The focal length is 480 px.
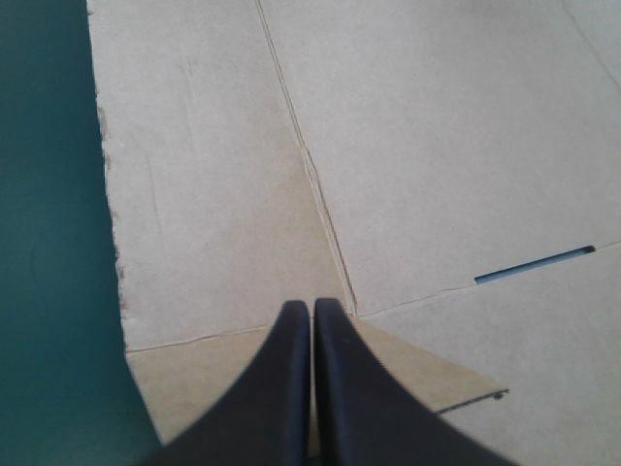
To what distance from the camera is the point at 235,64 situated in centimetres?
28.2

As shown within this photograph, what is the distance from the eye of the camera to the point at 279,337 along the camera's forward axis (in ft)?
0.314

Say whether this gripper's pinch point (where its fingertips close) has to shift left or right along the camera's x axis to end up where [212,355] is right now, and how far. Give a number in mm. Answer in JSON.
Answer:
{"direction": "left", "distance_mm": 42}

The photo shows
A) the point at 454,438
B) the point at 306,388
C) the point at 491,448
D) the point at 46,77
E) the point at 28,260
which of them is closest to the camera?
the point at 454,438

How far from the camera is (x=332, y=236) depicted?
0.779 feet

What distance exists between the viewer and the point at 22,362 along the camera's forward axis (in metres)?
0.218

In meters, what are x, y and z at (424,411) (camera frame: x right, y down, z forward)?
(0.017, 0.030, 0.071)

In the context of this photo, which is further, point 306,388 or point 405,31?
point 405,31

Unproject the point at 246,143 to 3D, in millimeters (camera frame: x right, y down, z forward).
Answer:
(-33, -36, 260)

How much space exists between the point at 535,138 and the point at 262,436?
0.784 ft

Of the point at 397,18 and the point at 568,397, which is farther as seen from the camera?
the point at 397,18

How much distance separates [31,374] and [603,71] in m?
0.330

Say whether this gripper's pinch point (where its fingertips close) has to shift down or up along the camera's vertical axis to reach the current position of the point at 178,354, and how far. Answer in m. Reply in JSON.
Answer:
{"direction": "down", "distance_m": 0.032}

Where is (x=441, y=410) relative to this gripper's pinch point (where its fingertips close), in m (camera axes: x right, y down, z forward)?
(0.054, 0.052, 0.080)

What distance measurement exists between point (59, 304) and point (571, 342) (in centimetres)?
23.4

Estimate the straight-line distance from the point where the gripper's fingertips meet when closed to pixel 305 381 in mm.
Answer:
33

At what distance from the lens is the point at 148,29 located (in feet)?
0.941

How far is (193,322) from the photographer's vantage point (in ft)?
0.715

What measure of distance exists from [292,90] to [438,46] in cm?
9.0

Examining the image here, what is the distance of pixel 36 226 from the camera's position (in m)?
0.245

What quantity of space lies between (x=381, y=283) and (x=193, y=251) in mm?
92

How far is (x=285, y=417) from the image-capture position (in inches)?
2.73

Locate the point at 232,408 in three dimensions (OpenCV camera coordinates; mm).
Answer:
(-11, 30, 73)

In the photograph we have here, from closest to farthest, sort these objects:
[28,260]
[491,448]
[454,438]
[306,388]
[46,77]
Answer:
[454,438] → [306,388] → [491,448] → [28,260] → [46,77]

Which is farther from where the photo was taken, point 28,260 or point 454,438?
point 28,260

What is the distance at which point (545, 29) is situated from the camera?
0.284 metres

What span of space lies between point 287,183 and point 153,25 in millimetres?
132
